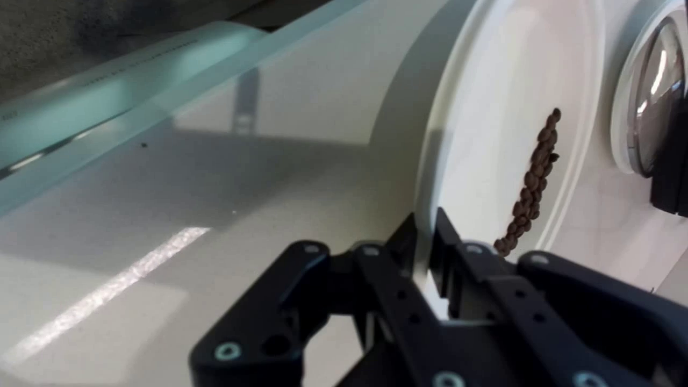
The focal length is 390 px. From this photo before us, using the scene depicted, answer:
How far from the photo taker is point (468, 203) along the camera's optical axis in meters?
0.24

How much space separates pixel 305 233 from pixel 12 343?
0.11 meters

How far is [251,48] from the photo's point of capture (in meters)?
0.16

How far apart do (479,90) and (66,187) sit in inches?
7.49

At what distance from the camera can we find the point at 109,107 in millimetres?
172

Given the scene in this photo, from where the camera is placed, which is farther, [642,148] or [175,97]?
[642,148]

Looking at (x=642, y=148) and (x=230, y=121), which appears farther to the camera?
(x=642, y=148)

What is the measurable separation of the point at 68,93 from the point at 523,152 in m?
0.27

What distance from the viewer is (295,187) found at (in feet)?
0.57

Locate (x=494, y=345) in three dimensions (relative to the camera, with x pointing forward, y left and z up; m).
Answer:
(0.088, -0.033, -0.034)

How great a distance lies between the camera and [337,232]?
0.635 ft

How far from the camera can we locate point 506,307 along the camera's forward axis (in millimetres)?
92

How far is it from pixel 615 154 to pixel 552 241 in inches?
3.66

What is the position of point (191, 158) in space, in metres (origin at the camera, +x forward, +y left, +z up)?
(0.144, 0.057, 0.013)

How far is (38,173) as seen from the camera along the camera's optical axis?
12.6 centimetres

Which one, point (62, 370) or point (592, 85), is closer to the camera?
point (62, 370)

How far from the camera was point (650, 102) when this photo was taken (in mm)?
352

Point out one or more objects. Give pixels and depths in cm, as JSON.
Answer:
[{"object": "counter", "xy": [268, 102], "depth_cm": 15.4}, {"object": "beans", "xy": [531, 180], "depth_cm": 27.7}]
